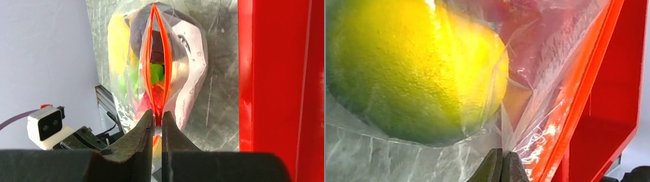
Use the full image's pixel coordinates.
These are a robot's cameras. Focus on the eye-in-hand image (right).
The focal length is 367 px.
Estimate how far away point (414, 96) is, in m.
0.120
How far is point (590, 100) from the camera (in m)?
0.570
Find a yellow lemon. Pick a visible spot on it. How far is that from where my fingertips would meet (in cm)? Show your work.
Where the fingertips would meet: at (505, 158), depth ~ 14.9 cm
Yellow lemon: at (414, 62), depth ~ 11.9 cm
Forward = object depth - fingertip depth = 11.9 - 14.9 = -3.0 cm
Right of the fingertips ~ -2.8 cm
Down from the fingertips ~ -3.5 cm
Distance = sqrt(forward**2 + right**2 + down**2) = sqrt((-3.0)**2 + (-2.8)**2 + (-3.5)**2) = 5.4 cm
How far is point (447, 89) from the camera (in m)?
0.123
